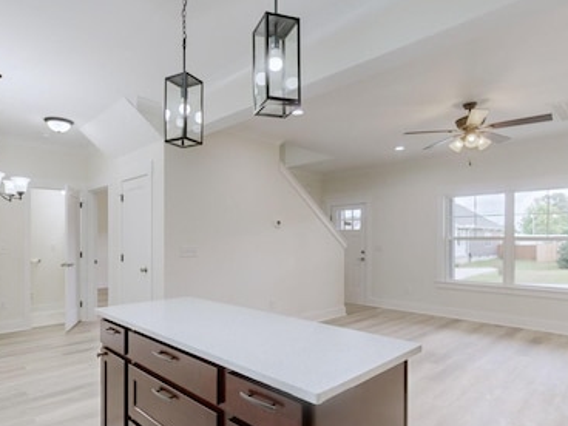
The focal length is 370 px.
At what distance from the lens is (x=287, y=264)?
5.43 meters

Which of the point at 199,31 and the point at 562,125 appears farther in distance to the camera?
the point at 562,125

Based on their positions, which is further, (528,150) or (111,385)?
(528,150)

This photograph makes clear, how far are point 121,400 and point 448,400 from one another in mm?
2602

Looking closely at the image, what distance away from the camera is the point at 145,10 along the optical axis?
2288 millimetres

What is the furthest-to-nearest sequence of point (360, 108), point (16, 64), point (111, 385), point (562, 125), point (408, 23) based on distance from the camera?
1. point (562, 125)
2. point (360, 108)
3. point (16, 64)
4. point (408, 23)
5. point (111, 385)

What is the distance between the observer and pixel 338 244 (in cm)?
642

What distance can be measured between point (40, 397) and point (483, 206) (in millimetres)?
6585

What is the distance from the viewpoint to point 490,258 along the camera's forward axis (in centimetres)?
644

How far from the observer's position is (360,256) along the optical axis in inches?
304

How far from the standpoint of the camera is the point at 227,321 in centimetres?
188

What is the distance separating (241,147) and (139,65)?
2.00 m

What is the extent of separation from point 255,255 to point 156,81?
2527 mm

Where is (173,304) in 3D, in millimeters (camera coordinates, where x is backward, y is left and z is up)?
(-2296, 726, -596)

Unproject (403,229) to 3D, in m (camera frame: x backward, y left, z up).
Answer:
(-7.20, -2.12, -0.33)

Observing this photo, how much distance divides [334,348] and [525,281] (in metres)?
5.65

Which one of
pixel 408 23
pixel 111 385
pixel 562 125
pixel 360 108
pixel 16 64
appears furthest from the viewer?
pixel 562 125

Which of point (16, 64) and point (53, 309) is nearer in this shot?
point (16, 64)

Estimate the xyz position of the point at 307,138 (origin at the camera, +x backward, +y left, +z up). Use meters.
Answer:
(-5.24, -0.27, 1.00)

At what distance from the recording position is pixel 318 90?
290 centimetres

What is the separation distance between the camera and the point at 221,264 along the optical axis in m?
4.51

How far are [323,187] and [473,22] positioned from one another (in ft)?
20.4

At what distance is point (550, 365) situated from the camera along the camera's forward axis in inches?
164
